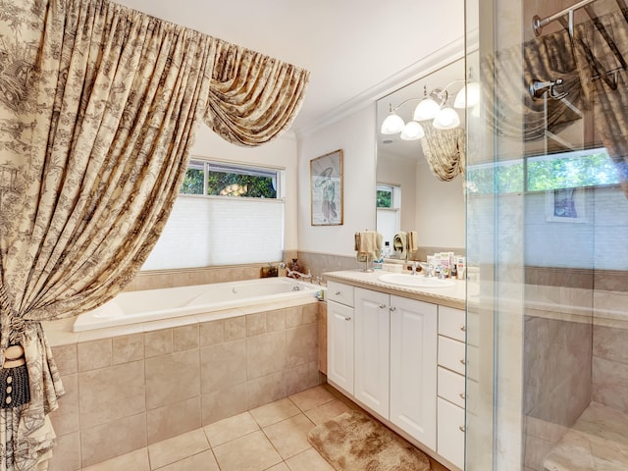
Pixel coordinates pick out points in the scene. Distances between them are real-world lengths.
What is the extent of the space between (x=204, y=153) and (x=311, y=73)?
149cm

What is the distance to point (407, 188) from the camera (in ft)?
7.69

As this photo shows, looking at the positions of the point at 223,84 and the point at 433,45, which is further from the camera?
the point at 433,45

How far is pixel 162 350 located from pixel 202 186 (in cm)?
187

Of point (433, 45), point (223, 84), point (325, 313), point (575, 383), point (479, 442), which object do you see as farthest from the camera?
point (325, 313)

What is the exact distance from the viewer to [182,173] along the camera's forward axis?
4.80 feet

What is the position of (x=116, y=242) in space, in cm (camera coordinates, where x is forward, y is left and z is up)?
(132, 90, -3)

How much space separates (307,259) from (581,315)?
255 centimetres

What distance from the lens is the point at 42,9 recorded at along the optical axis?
1.16m

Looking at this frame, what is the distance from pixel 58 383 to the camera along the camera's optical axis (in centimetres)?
133

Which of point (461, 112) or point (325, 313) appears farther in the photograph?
point (325, 313)

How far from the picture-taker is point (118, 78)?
4.18 ft

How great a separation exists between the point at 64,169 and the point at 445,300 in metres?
1.81

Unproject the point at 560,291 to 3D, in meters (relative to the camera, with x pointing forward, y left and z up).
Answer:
(1.15, -0.98, -0.22)

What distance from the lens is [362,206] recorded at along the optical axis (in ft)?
9.07

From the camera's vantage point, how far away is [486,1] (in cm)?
80

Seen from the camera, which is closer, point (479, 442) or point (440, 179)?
point (479, 442)

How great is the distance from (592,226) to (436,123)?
1.20m

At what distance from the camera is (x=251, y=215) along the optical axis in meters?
3.48

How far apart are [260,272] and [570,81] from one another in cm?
306

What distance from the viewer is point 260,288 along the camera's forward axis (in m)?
3.31

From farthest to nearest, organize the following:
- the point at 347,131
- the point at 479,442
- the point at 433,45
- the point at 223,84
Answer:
the point at 347,131 → the point at 433,45 → the point at 223,84 → the point at 479,442

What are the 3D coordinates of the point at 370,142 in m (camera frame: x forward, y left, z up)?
(2.68, -0.52, 0.85)
